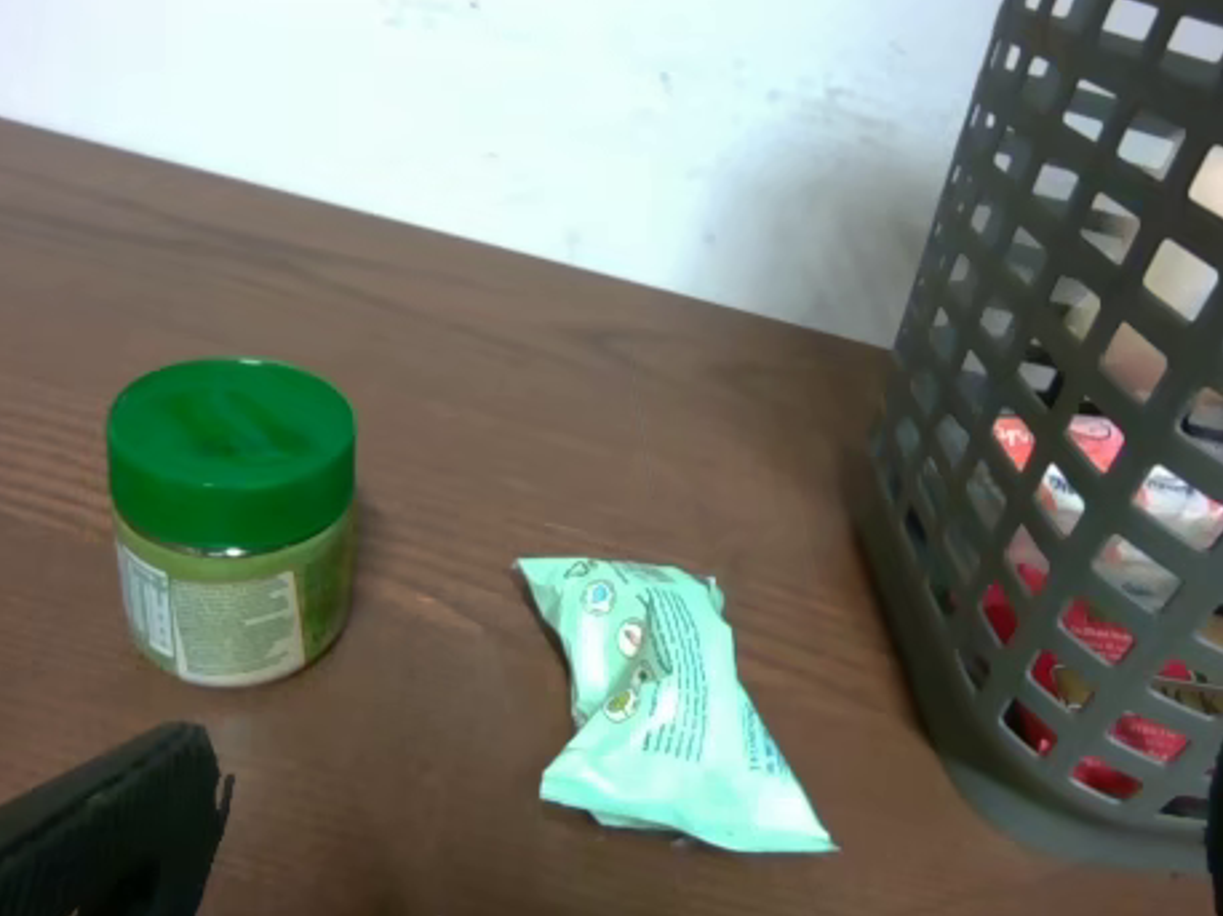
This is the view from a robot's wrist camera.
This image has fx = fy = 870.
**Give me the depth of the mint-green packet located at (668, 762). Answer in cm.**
It's 24.0 cm away.

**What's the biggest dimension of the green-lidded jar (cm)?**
Maybe 9.9 cm.

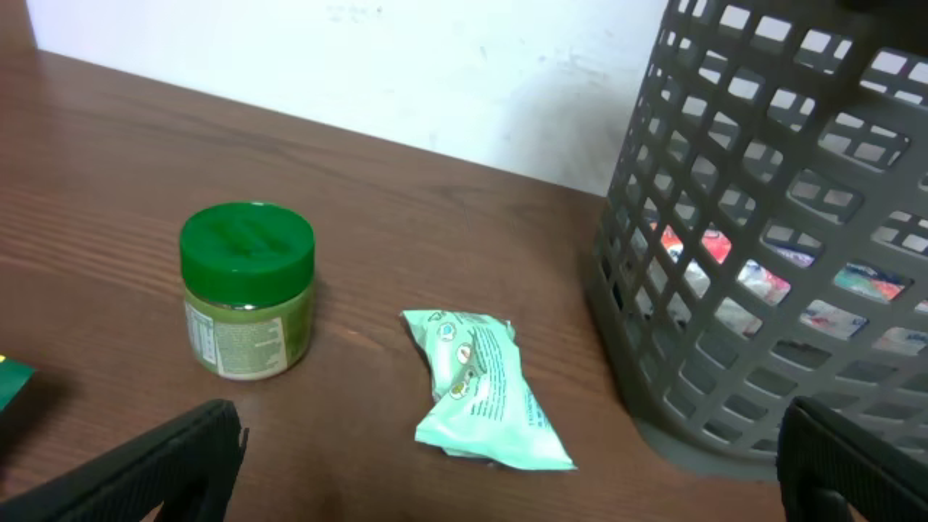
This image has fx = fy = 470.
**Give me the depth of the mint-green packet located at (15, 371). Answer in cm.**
It's 19.7 cm away.

